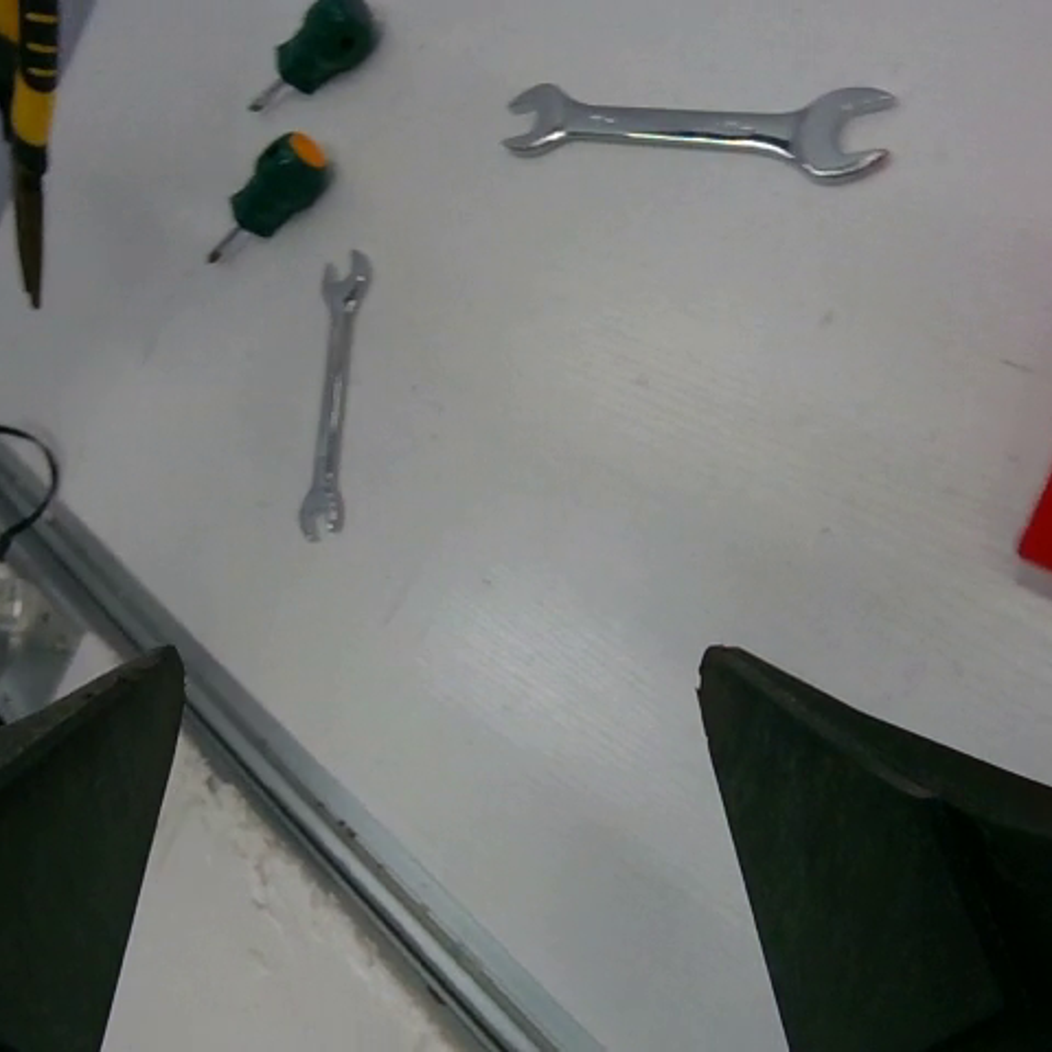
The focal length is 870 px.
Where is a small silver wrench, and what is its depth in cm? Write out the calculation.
Location: (323, 509)
Edges: (317, 541), (347, 275)
Span in the image = sqrt((347 - 317)^2 + (541 - 275)^2) = 268 px
Physical span ≈ 13.7 cm
Depth = focal length * physical span / span in the image = 870 * 13.7 / 268 = 44.5 cm
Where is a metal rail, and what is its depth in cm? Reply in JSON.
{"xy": [489, 996], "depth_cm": 33.0}
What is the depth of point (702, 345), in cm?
33.0
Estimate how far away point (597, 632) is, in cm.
33.3
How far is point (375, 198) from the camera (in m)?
0.444
